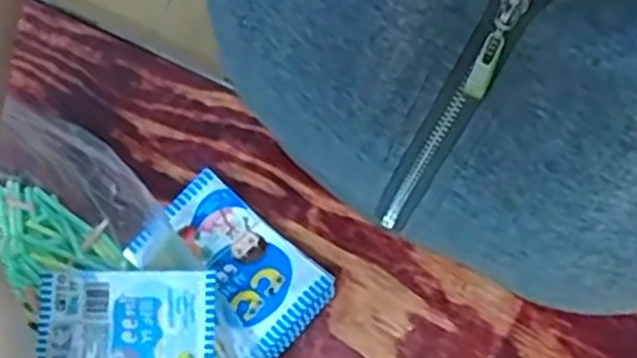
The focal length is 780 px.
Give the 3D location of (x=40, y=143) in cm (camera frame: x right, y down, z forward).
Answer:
(-16.3, -2.1, 45.4)

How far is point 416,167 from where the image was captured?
27.3 centimetres

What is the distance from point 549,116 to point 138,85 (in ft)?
1.151

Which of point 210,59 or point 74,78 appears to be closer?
point 74,78

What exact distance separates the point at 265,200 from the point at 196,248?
5.7 centimetres

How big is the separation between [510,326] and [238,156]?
0.653ft

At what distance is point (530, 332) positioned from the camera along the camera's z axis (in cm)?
46.6

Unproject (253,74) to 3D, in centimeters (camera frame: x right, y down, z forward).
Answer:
(-2.5, -4.0, 30.0)

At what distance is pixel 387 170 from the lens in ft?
0.925

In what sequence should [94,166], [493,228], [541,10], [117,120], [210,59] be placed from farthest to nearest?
[210,59]
[117,120]
[94,166]
[493,228]
[541,10]

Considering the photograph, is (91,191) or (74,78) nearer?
(91,191)

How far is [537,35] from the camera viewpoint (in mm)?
237

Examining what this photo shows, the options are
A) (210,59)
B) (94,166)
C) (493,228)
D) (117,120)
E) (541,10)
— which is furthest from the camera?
(210,59)

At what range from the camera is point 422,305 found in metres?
0.472

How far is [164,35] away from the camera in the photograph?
3.271 ft

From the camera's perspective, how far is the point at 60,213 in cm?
48.0

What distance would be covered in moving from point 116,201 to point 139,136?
79 millimetres

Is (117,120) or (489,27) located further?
(117,120)

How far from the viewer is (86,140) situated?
0.420 m

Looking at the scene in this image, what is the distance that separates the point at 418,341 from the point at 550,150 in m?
0.244

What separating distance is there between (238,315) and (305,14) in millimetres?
217

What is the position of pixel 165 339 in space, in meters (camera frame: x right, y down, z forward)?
(-0.079, 0.083, 0.403)

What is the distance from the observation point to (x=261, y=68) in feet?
0.963
